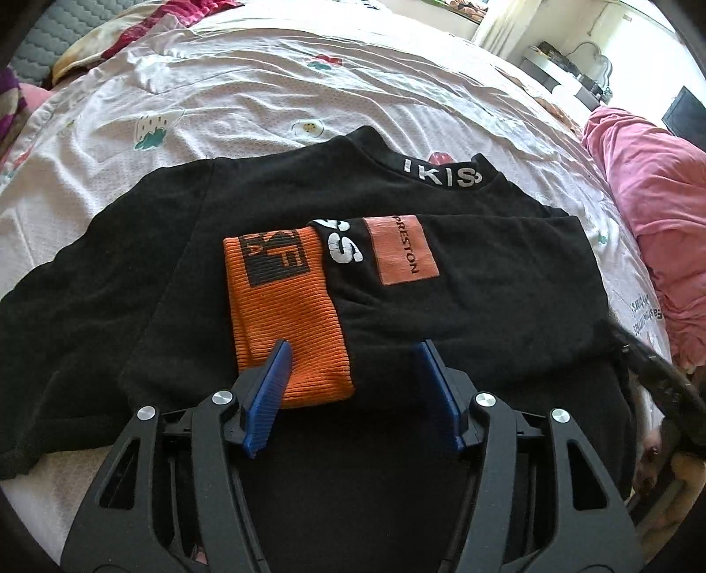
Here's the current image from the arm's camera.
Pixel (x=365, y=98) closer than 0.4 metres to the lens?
Yes.

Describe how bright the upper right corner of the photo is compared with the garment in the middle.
The upper right corner is much brighter, with pale, washed-out areas, while the garment is dark.

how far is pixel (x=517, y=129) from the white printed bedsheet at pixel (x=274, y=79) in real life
Best guess: 0.411 metres.

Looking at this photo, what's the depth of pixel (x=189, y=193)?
It's 0.138 metres away.

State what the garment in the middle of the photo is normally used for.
It is normally worn on the upper body as clothing.

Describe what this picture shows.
A black top with a folded sleeve and an orange ribbed cuff lies on a white printed sheet on a bed, with dark gripper jaws with blue tips in front of it.

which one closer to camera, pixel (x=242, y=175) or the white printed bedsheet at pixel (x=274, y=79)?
It looks like pixel (x=242, y=175) is nearer.

